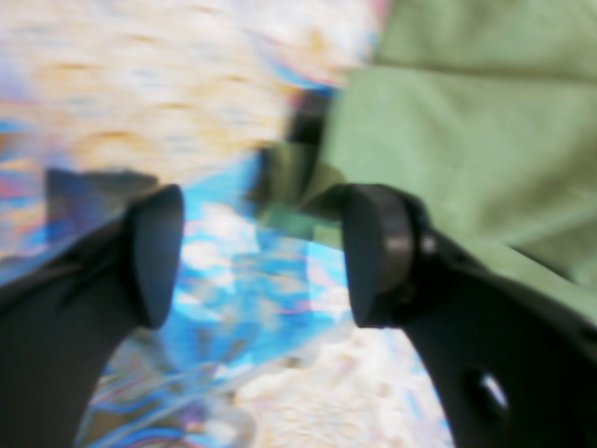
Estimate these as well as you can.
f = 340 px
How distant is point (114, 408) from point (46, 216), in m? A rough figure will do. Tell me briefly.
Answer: Roughly 0.09 m in a straight line.
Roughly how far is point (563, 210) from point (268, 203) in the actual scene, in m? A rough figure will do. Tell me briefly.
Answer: About 0.13 m apart.
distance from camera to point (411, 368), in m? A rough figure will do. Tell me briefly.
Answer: Roughly 0.18 m from the viewpoint.
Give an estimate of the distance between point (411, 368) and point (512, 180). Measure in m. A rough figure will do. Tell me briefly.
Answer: It comes to 0.10 m.
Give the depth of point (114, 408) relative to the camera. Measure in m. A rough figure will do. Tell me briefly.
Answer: Looks like 0.15 m.
